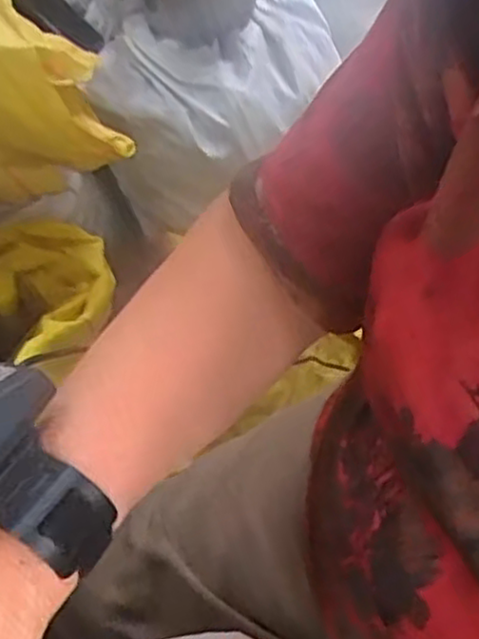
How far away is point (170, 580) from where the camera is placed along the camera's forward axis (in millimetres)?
505

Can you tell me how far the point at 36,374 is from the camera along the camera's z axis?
31.2 cm

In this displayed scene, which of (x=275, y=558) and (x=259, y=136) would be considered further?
(x=259, y=136)

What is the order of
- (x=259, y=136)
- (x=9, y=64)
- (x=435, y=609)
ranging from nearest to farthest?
(x=435, y=609)
(x=9, y=64)
(x=259, y=136)

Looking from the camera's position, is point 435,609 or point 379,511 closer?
point 435,609

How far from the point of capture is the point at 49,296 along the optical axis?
0.77m

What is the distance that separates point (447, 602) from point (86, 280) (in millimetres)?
562

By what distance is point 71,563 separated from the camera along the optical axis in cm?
30.0

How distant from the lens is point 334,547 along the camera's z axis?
1.182 feet

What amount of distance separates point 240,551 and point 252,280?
24.8cm

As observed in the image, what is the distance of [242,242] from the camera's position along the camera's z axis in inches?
13.30

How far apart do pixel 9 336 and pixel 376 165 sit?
0.57m

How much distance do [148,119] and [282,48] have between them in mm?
179

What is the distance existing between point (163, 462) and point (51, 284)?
468 millimetres

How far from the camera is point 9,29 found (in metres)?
0.58

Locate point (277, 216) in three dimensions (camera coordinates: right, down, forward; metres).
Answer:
(0.018, -0.046, 0.323)

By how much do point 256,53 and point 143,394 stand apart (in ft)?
1.94

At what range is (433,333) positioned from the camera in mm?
238

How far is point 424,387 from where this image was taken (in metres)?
0.24

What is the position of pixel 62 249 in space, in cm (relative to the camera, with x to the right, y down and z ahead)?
(-18.1, -7.2, 76.6)

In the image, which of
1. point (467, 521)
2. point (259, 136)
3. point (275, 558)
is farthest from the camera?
point (259, 136)

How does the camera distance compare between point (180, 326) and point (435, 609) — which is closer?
point (435, 609)

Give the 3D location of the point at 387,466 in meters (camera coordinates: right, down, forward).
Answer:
(0.071, 0.070, 0.337)
